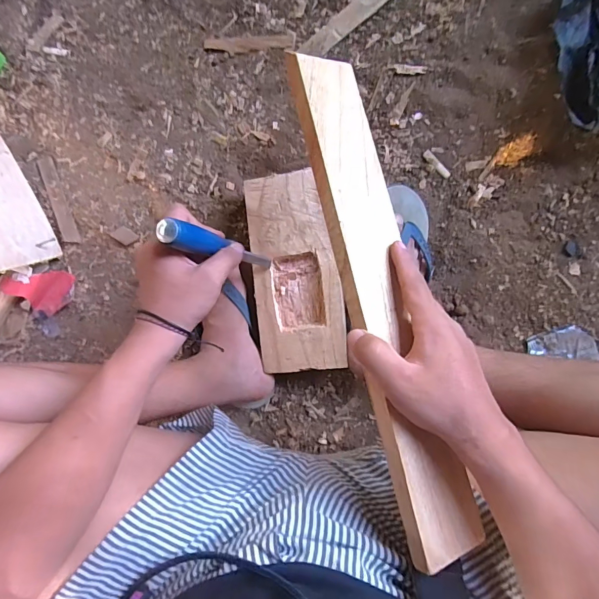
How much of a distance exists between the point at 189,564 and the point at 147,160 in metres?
0.524

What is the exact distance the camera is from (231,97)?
594mm

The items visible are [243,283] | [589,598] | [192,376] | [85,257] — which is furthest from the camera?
[85,257]

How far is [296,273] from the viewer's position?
1.826 ft

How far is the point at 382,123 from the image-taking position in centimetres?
58.2

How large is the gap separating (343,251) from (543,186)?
424mm

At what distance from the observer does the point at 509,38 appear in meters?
0.562

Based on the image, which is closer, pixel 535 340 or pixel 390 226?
pixel 390 226

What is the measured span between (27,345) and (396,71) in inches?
26.68

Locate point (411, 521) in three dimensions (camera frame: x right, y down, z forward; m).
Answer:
(0.081, 0.160, 0.290)

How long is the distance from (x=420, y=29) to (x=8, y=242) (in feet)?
2.072

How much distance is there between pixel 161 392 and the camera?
0.458 meters

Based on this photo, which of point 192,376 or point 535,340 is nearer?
point 192,376

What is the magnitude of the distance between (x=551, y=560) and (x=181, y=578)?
0.270m

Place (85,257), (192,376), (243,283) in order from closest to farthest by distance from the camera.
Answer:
(192,376) → (243,283) → (85,257)

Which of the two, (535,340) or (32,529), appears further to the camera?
(535,340)

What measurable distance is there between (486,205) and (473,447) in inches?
16.60

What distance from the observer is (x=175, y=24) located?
590mm

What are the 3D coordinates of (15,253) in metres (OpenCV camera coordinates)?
(-0.376, -0.061, 0.534)

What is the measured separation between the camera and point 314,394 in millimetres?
599

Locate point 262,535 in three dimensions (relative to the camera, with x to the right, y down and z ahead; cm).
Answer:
(-2.8, 18.3, 31.3)

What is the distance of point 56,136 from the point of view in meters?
0.607

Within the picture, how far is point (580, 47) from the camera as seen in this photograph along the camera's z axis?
52.7 cm
